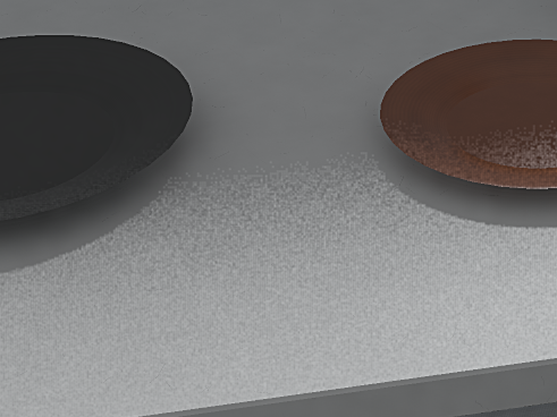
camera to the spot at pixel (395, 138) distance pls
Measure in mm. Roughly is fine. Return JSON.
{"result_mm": 902}
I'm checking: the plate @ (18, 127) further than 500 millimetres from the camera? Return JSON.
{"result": true}
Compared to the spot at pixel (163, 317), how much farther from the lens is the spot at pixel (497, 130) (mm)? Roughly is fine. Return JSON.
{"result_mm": 138}
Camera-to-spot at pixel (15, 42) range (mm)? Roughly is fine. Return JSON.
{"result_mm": 1057}
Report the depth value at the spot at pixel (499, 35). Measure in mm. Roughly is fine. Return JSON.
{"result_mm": 1053}
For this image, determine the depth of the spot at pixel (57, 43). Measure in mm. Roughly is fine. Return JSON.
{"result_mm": 1052}
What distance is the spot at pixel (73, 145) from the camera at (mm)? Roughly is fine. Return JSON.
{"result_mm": 952}
